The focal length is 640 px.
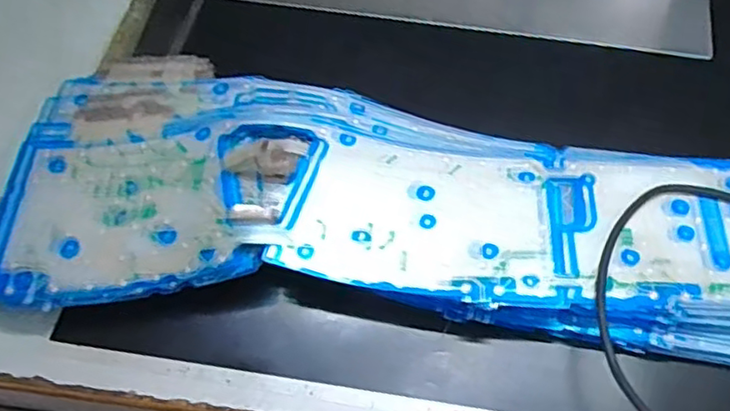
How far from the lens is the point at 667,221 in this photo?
0.359 m

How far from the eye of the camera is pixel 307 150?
40.3 centimetres

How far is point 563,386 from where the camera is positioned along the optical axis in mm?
369

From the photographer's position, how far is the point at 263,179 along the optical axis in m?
0.397

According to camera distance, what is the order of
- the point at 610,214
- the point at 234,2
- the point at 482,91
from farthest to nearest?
the point at 234,2, the point at 482,91, the point at 610,214

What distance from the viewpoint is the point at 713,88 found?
438 millimetres

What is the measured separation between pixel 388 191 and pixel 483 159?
0.064 meters

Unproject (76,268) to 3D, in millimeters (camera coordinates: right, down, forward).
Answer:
(-157, 36, 382)

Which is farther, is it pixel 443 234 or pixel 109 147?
pixel 109 147

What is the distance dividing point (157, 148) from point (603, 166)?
0.913 feet

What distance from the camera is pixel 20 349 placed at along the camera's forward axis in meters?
0.383

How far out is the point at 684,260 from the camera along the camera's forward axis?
1.127 feet

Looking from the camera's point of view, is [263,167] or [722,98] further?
[722,98]

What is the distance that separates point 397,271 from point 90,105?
0.772 ft

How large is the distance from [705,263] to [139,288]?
321 millimetres

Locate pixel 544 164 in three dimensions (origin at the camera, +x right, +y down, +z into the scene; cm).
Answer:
(11.3, -2.5, 38.8)

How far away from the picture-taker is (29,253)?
0.390 m

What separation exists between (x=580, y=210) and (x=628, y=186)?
0.037 m

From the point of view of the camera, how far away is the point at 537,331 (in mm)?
353

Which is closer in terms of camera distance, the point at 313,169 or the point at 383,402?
the point at 383,402

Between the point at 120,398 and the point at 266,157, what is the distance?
0.155m

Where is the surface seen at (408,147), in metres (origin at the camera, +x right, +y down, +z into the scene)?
(0.030, -0.036, 0.405)

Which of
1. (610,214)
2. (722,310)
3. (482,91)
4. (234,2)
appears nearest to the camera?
(722,310)
